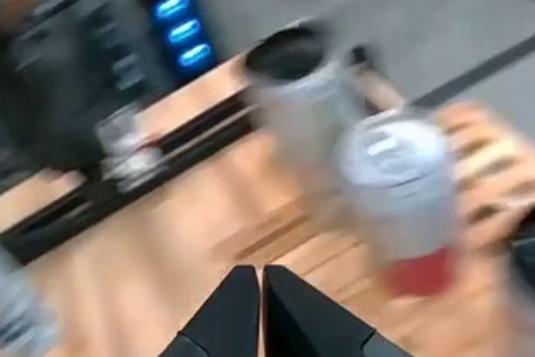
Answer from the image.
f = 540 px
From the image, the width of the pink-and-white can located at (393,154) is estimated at 52 millimetres.
